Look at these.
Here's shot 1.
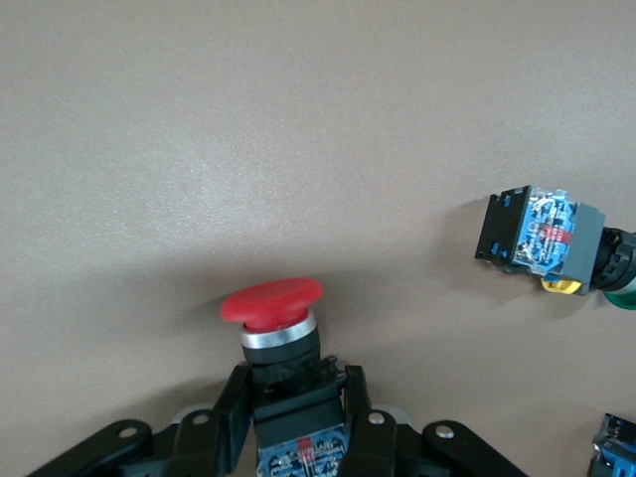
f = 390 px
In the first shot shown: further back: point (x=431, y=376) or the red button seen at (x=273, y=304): point (x=431, y=376)
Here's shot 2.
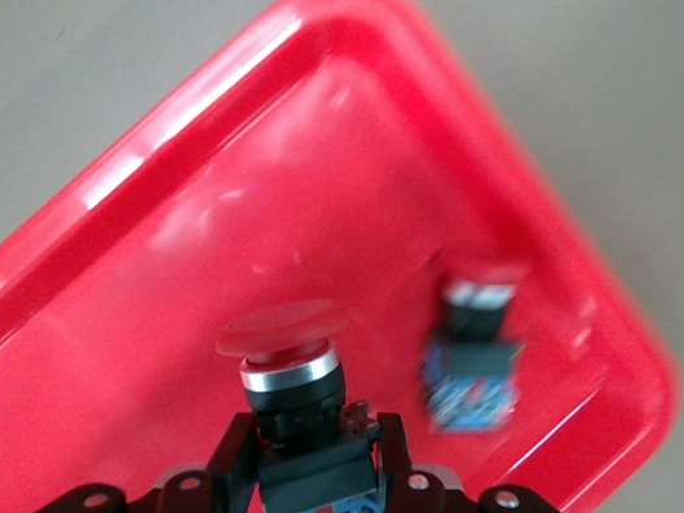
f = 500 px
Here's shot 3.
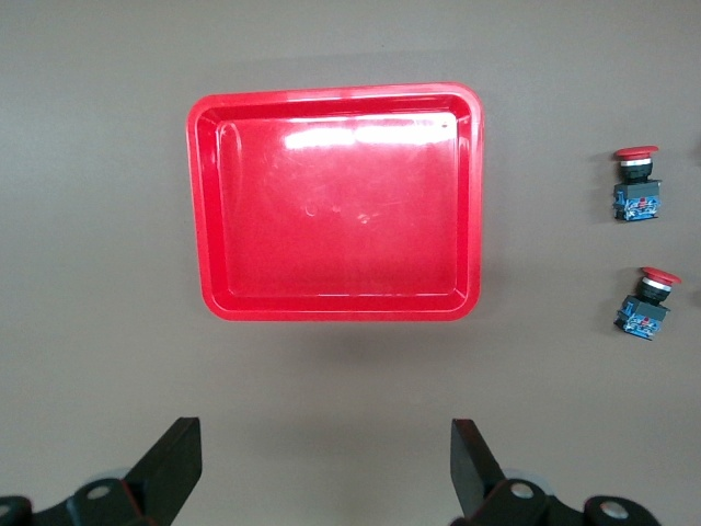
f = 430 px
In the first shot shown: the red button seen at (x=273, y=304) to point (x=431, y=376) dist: 3.5 inches
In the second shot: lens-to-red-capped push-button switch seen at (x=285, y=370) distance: 5.8 inches
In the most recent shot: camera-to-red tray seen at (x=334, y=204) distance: 20.2 inches
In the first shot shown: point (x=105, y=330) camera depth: 5.9 inches
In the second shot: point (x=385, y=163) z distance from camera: 8.8 inches
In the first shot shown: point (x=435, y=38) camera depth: 6.8 inches
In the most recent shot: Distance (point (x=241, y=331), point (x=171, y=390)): 5.6 inches
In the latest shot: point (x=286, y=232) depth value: 20.7 inches
